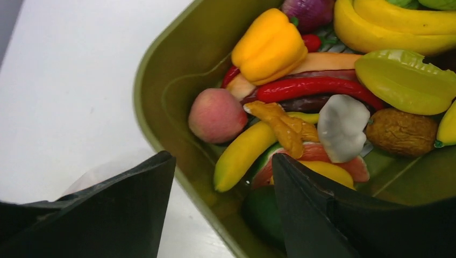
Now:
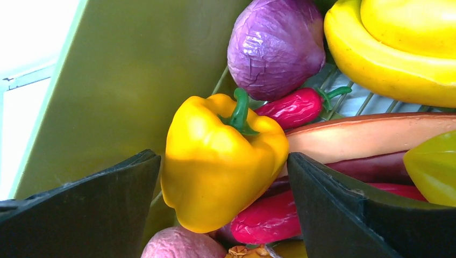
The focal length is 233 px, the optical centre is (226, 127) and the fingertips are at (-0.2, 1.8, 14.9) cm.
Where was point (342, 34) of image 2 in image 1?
[343, 6]
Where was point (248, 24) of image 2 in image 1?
out of view
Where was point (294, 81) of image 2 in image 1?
[314, 25]
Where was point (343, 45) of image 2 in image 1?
[342, 12]
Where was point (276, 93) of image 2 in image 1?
[303, 28]
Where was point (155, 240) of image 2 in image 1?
[207, 92]
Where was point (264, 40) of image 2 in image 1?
out of view
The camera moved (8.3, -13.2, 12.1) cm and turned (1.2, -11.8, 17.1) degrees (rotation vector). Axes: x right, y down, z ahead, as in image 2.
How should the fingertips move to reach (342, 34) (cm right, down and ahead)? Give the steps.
In image 1: (343, 6)
Lens distortion: small
With the camera's turn undone = (343, 6) rotated by (-1.2, 11.8, -17.1) degrees = (361, -41)
Shift in y = -41 - 34 = -75 px
Pixels from centre = -41 - 127 = -168 px
Depth = (focal length · move down - pixels from centre · move ahead) / shift = (233 · (-13.2) - (-168) · 12.1) / (-75) = (-3075.6 - (-2032.8)) / (-75) = -1042.8 / (-75) = 13.9 cm
Right of the camera ≈ 7.0 cm
Down from the camera ≈ -5.7 cm
From the fingertips = (right, down, depth) - fingertips = (7.0, -5.7, 13.9) - (-0.2, 1.8, 14.9) = (7.2, -7.5, -1.0) cm
Between the fingers? no
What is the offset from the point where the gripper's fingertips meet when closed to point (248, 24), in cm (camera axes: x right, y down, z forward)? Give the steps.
In image 1: out of view, so can't triangulate
Depth by eye ≈ 14.0 cm
Right of the camera = (x - centre x) · depth / focal length = (248 - 226) · 14.0 / 233 = 1.3 cm
Down from the camera = (y - centre y) · depth / focal length = (24 - 127) · 14.0 / 233 = -6.2 cm
From the fingertips = (right, down, depth) - fingertips = (1.3, -6.2, 14.0) - (-0.2, 1.8, 14.9) = (1.5, -8.0, -0.9) cm
Between the fingers? no
